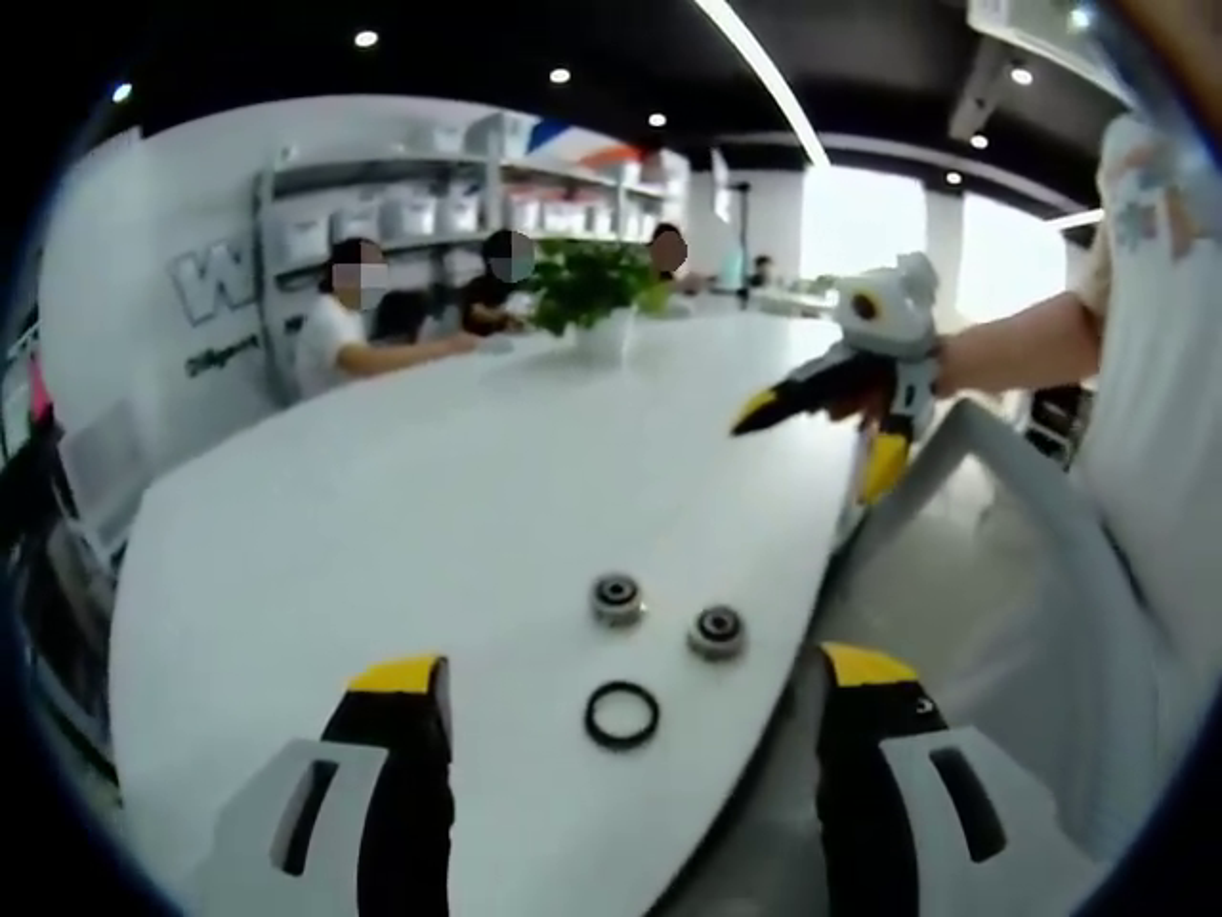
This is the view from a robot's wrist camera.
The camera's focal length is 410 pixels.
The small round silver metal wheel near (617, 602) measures 4 cm across.
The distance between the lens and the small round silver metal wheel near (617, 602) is 29 cm.
